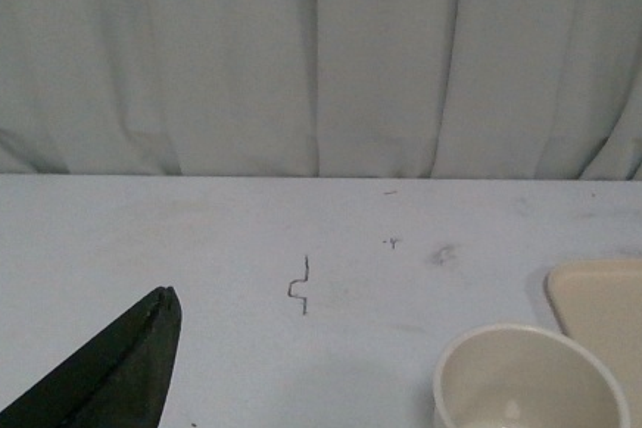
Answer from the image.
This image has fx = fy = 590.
How far forward is the mug, measured from the fingertips along where the gripper points? Use a full sentence.

The along-axis distance from the fingertips to the mug works out to 0.160 m.

How far apart sideways are the gripper tips and the mug, and in what direction? Use a full sentence.

For the fingers to line up with the mug, the hand should shift 0.099 m to the right.

